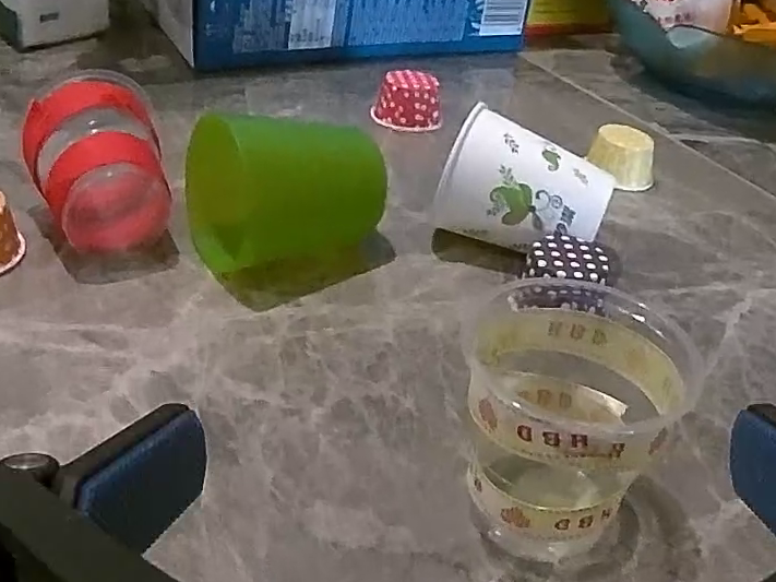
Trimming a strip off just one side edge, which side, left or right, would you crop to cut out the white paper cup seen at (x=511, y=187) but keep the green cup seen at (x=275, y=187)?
right
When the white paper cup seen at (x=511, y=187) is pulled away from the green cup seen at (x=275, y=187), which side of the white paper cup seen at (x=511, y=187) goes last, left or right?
left
